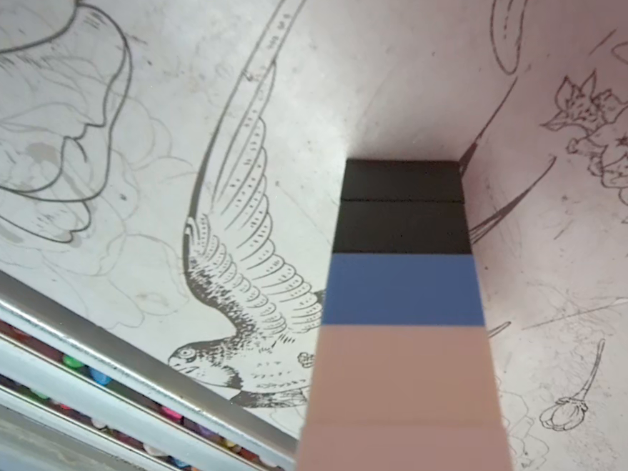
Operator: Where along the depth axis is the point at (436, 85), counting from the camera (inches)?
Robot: 4.7
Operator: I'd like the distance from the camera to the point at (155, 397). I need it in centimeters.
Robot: 20.9
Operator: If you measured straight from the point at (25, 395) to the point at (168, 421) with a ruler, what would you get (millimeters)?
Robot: 56
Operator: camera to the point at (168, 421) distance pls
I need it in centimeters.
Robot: 22.1
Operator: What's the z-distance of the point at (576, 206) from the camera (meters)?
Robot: 0.133
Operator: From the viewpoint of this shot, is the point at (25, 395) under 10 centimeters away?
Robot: no
